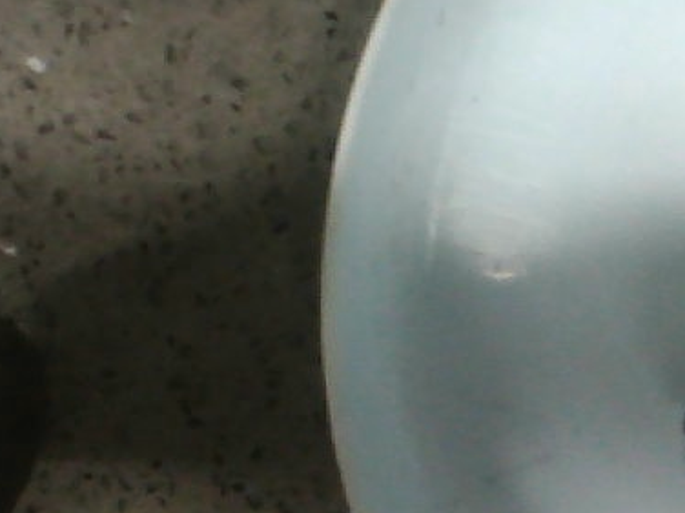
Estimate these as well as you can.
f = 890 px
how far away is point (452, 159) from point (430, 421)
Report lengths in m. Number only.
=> 0.037
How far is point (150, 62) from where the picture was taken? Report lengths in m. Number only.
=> 0.122
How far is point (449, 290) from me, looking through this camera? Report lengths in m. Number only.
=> 0.126
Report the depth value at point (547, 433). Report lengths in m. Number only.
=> 0.132
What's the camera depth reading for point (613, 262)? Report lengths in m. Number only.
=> 0.129
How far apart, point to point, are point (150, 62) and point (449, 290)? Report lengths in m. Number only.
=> 0.052
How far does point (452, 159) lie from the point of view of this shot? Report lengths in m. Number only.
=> 0.120
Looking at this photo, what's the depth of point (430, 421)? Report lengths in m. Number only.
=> 0.127
